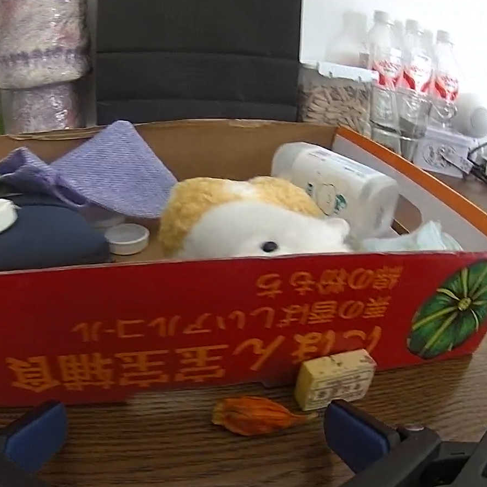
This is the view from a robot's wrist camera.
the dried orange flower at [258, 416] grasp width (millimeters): 15
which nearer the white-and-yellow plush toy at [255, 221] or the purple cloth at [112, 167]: white-and-yellow plush toy
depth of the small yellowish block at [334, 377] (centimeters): 15.9
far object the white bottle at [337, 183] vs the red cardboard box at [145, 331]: white bottle
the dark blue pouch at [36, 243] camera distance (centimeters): 16.1
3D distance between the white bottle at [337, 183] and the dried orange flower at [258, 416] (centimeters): 16.0
